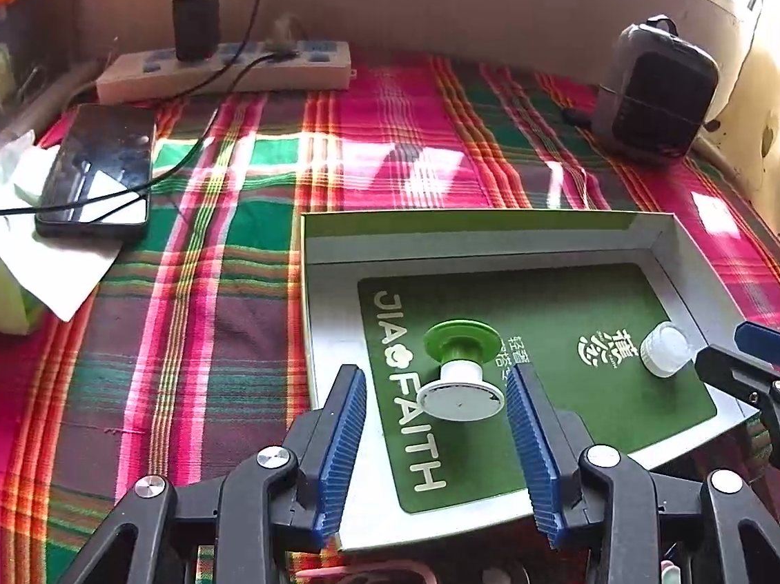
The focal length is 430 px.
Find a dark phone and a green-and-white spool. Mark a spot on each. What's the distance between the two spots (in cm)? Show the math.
Dark phone: at (102, 156), depth ≈ 21.6 cm
Green-and-white spool: at (459, 396), depth ≈ 15.6 cm
Difference across the image ≈ 26.4 cm
Depth difference = 21.6 - 15.6 = 6.0 cm
Total distance = √(difference across the image² + depth difference²) = √(26.4² + 6.0²) = 27.1 cm
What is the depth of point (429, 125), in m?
0.349
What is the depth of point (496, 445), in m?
0.169
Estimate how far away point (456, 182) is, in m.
0.294
